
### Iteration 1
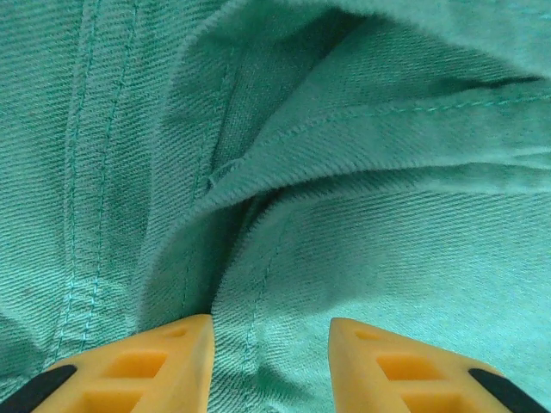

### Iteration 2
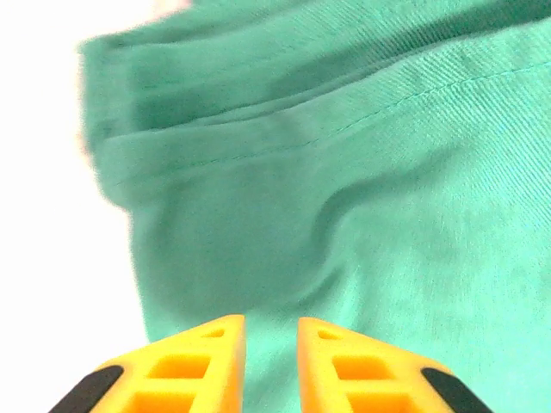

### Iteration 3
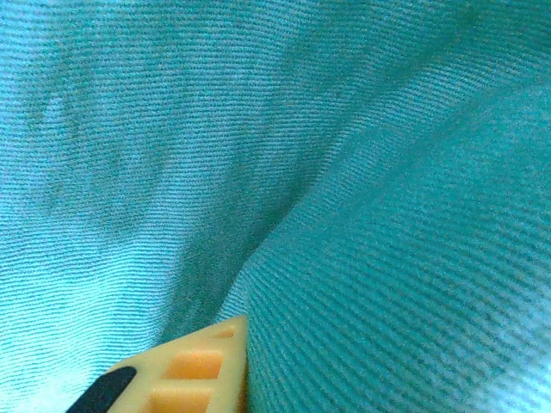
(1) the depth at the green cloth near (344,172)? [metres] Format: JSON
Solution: {"value_m": 0.109}
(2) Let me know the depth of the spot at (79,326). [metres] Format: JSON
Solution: {"value_m": 0.108}
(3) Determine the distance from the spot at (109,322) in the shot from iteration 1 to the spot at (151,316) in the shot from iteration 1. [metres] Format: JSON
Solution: {"value_m": 0.029}
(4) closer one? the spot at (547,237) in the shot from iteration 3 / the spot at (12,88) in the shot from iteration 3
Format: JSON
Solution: {"value": "spot at (547,237) in the shot from iteration 3"}
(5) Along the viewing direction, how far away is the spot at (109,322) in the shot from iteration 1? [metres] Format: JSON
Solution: {"value_m": 0.105}
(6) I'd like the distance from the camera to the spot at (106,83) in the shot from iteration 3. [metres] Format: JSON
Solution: {"value_m": 0.086}
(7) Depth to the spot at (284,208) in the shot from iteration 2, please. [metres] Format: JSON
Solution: {"value_m": 0.145}
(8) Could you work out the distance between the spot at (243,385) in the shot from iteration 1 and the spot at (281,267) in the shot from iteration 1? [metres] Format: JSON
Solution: {"value_m": 0.040}
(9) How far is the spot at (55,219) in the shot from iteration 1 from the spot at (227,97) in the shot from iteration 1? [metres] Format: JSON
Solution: {"value_m": 0.059}
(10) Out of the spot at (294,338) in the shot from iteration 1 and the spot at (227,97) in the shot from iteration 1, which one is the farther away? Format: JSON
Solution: {"value": "spot at (294,338) in the shot from iteration 1"}
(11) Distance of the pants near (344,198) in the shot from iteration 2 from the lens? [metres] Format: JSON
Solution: {"value_m": 0.140}
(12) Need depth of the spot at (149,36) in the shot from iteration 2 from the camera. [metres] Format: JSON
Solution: {"value_m": 0.153}
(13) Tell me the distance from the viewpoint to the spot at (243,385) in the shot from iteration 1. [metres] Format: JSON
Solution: {"value_m": 0.102}
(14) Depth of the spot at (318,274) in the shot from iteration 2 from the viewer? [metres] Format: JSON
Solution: {"value_m": 0.141}
